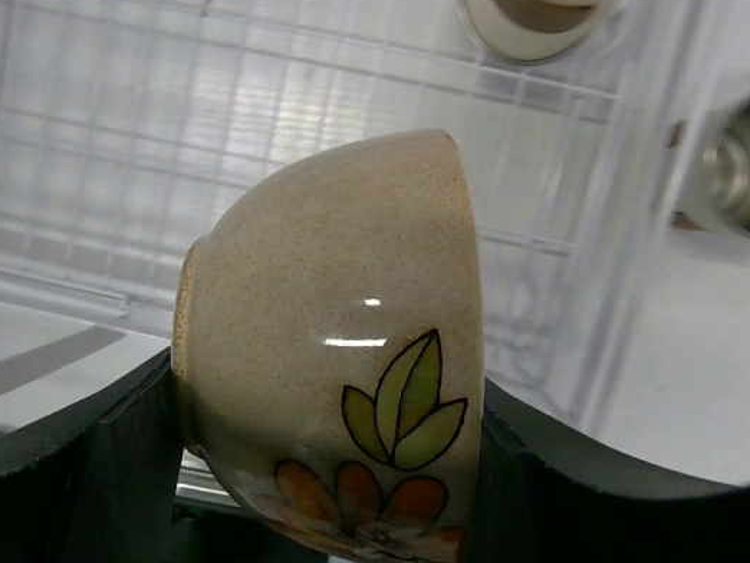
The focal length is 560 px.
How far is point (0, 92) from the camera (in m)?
0.37
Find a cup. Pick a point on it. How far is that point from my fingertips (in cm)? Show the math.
Where the fingertips would meet: pixel (313, 359), depth: about 14.9 cm
Cup: pixel (329, 359), depth: about 10.4 cm
Forward = object depth - fingertip depth = 10.4 - 14.9 = -4.5 cm
Right of the fingertips: about 0.5 cm
Down from the fingertips: about -0.5 cm
Distance = sqrt(forward^2 + right^2 + down^2) = sqrt((-4.5)^2 + 0.5^2 + (-0.5)^2) = 4.6 cm
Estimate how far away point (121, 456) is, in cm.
9.8
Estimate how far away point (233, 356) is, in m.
0.11
